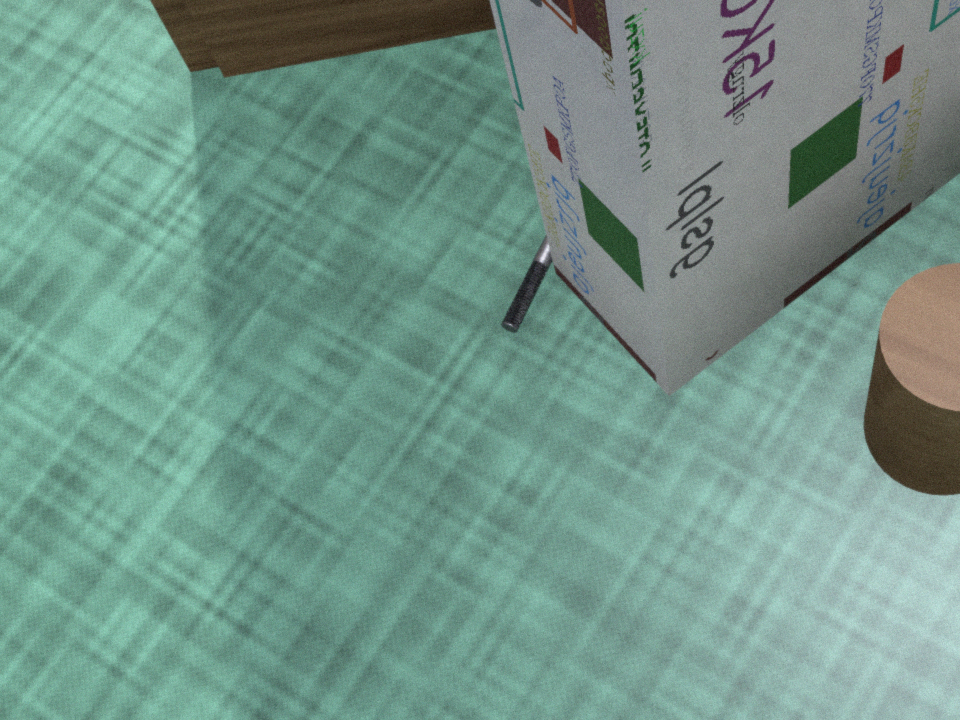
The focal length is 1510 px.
Query: How far from the camera would you say pixel (907,325) is? Round it.
Result: 27 centimeters
Query: Depth of pixel (539,177) from the viewer? Round it.
Result: 29 centimeters
Query: How far is pixel (751,170) from where the picture was taken? Round it.
Result: 26 centimeters
Query: What's the distance from my viewpoint to pixel (861,23)? Round it.
Result: 24 centimeters
Query: Give an estimate of the distance between pixel (751,170) and pixel (907,325). Round it.
Result: 4 centimeters
Query: Which of these is closer to the viewer: pixel (572,213) or pixel (762,79)?
Result: pixel (762,79)
